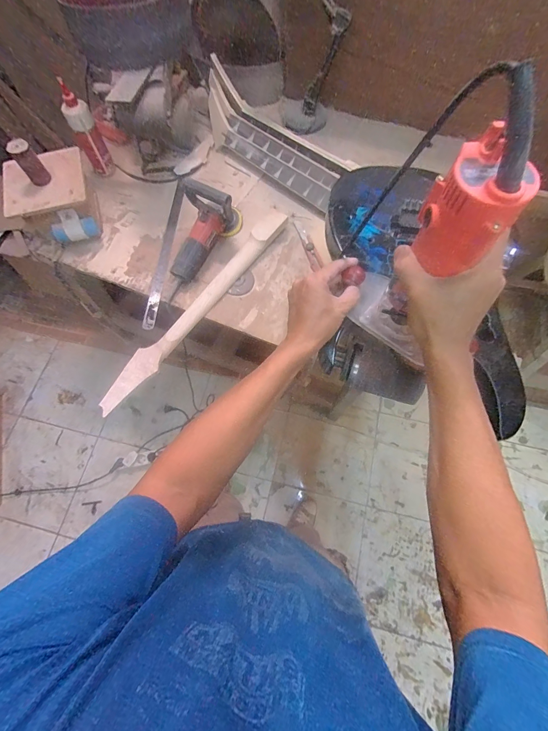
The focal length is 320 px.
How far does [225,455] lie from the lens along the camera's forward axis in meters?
0.36

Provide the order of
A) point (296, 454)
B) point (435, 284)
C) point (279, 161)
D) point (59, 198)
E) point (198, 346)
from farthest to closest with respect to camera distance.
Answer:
point (296, 454) > point (198, 346) > point (279, 161) > point (59, 198) > point (435, 284)

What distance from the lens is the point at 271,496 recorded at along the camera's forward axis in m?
1.32

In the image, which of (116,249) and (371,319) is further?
(116,249)

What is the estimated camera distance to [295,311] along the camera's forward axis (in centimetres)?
42.5

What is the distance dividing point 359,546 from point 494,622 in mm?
1119

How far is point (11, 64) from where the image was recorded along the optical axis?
1.34 meters

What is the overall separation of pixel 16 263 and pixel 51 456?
893 millimetres

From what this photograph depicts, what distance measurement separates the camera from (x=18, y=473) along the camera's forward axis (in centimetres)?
133.0

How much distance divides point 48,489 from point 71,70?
1841 millimetres

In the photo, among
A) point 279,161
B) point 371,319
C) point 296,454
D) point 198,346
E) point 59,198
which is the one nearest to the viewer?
point 371,319

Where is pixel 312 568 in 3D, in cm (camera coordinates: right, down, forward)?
(5.4, 28.4, 44.7)

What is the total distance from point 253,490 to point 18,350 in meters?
1.27

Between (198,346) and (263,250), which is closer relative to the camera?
(263,250)

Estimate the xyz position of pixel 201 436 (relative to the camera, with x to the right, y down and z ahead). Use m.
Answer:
(-0.080, 0.079, 0.352)

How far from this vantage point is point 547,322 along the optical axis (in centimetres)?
138.3

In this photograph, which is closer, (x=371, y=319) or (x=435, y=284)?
(x=435, y=284)

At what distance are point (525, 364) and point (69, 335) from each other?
2018 millimetres

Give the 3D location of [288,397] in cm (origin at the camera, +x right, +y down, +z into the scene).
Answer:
(6.4, 14.3, 143.9)

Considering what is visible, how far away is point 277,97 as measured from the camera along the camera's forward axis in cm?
111.8

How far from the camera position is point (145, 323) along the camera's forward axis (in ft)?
2.68

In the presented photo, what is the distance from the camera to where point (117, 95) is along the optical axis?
0.68 metres

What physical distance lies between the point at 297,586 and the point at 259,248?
750 millimetres
